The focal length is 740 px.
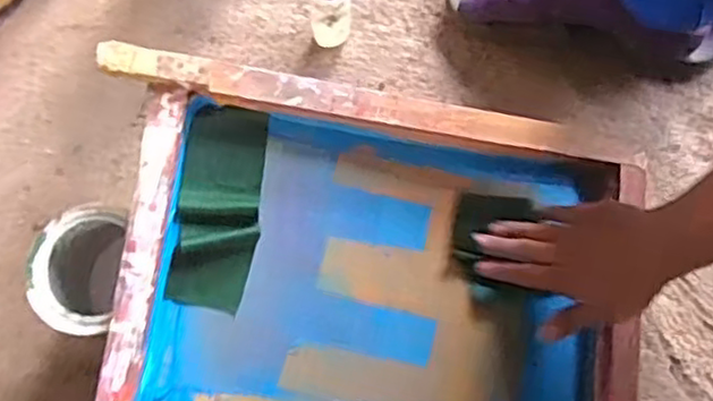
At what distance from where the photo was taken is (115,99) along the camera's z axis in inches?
31.59

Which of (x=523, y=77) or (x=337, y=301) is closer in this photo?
(x=337, y=301)

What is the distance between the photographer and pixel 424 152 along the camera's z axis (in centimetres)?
68.7

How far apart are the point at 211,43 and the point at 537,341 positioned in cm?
45.7

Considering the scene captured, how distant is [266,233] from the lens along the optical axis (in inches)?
25.47

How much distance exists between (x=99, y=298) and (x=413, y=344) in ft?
0.970

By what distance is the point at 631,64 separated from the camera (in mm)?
741

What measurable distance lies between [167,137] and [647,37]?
46.3cm

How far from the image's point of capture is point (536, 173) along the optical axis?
0.695 meters

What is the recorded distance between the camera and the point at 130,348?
58.6 centimetres

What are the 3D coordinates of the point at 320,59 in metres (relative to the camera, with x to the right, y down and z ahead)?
(-0.038, -0.150, 0.797)

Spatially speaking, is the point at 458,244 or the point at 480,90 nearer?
the point at 458,244

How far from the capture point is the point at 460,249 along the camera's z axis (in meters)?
0.689

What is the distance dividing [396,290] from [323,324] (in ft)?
0.238

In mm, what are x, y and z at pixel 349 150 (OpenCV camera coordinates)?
(-6, -46, 679)

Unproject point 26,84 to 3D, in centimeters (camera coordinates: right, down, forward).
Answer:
(-35.0, -12.3, 81.6)

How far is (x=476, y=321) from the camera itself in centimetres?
66.8

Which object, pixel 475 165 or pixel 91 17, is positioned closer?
pixel 475 165

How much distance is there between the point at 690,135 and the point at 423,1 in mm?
310

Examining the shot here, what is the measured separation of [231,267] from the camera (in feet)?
2.132

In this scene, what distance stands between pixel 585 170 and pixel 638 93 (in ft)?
0.404
